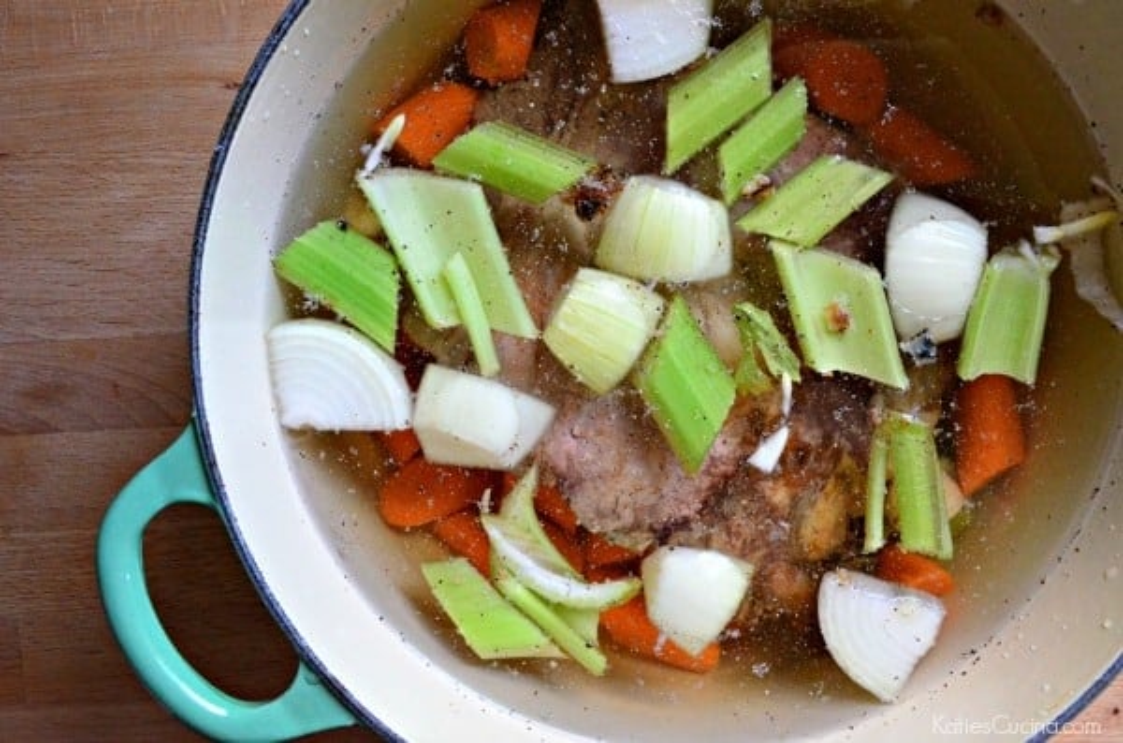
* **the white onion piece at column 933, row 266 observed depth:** 60 cm
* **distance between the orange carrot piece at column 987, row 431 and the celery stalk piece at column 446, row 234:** 19 cm
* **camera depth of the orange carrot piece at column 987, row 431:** 61 cm
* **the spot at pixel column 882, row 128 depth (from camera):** 62 cm
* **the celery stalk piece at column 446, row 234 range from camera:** 59 cm
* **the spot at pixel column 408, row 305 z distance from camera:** 59 cm
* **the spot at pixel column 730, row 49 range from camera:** 60 cm
